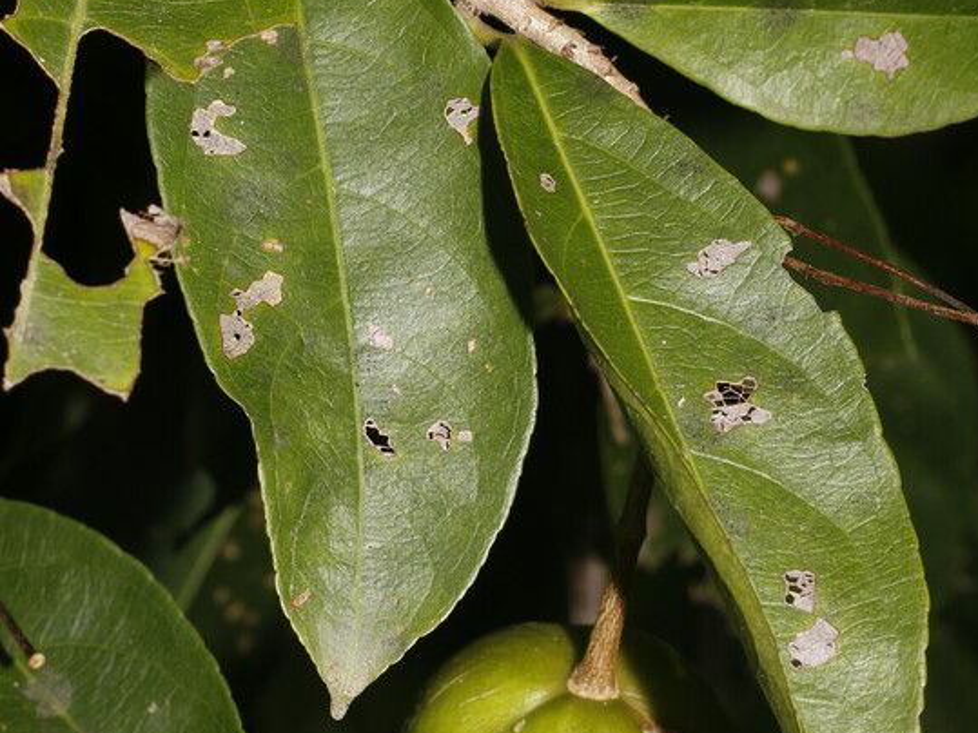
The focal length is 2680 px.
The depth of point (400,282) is twenty-one centimetres.
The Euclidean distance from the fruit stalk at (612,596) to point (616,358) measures four centimetres.
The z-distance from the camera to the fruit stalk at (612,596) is twenty-four centimetres.
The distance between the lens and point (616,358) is twenty centimetres.
